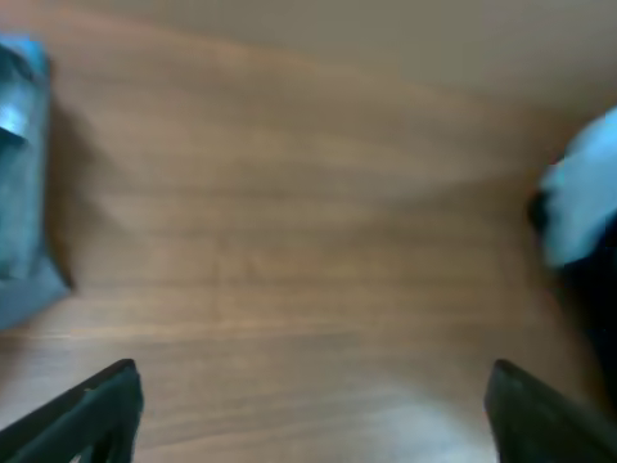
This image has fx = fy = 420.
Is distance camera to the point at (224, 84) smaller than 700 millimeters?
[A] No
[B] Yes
B
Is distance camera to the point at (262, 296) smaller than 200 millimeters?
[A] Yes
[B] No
B
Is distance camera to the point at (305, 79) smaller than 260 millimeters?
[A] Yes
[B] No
B
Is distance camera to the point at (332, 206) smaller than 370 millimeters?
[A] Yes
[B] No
B
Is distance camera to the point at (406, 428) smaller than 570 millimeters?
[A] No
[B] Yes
B
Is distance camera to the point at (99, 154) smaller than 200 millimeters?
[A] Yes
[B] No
B
